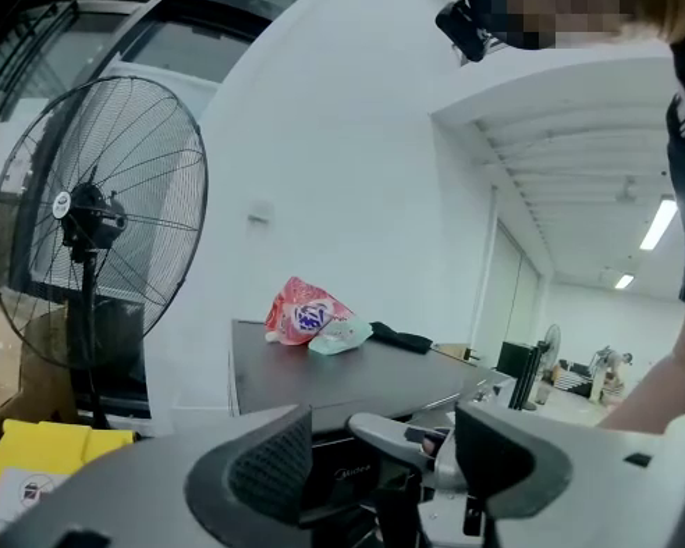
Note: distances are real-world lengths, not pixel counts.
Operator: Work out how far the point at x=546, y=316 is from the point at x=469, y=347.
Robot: 406.3 centimeters
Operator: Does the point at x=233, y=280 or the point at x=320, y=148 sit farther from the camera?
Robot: the point at x=320, y=148
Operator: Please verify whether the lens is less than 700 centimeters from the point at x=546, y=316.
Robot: yep
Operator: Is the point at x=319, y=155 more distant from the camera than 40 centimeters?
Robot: yep
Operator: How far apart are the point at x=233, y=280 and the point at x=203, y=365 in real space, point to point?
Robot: 38.0 centimeters
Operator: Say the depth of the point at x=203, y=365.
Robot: 79.0 centimeters
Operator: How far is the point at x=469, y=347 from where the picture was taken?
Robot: 171.6 centimeters
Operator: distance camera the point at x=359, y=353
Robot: 49.3 centimeters
